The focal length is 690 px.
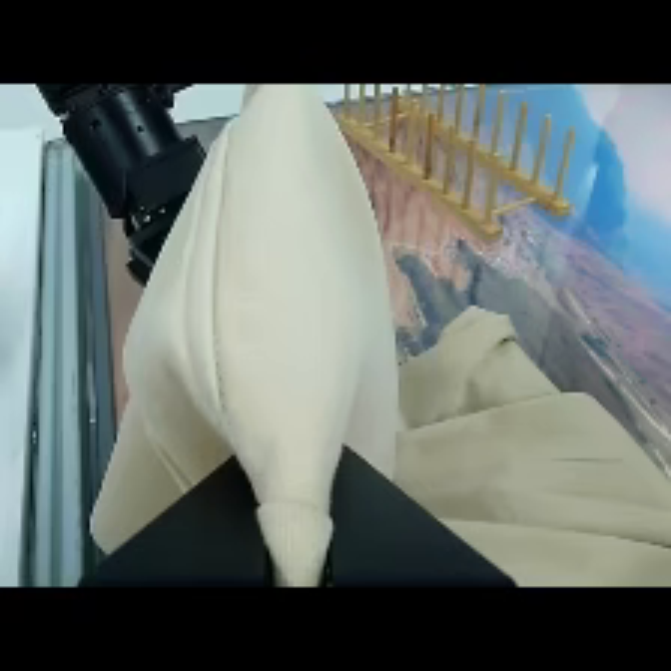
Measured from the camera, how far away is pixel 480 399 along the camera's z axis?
554 mm

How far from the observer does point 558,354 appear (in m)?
0.642

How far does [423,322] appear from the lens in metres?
0.684

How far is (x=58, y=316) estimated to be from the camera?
0.712 m

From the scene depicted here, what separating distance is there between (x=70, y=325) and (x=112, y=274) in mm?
90

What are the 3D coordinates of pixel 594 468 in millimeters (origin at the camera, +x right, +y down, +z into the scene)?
(219, 71, 497)

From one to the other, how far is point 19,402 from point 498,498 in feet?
1.378

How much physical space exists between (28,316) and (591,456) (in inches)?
21.58

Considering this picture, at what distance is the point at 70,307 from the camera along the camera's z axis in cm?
72.0

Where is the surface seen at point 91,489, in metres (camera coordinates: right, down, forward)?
(-0.160, 0.095, 0.549)

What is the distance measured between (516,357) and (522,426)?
69 millimetres

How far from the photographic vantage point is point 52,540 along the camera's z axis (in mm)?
517

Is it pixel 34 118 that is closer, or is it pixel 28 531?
pixel 28 531

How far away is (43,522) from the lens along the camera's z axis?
52.9cm

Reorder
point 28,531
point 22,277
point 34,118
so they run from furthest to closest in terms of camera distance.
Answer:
point 34,118
point 22,277
point 28,531

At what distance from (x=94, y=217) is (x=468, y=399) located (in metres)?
0.530

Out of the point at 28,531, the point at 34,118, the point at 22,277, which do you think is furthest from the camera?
the point at 34,118

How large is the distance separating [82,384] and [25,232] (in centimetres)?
29.5

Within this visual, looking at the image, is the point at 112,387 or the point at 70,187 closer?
the point at 112,387

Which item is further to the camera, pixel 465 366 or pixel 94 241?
pixel 94 241

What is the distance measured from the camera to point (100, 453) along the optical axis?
577mm

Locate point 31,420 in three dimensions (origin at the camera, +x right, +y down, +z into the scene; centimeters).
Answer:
(-23.0, 4.4, 60.8)

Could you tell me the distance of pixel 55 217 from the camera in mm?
854
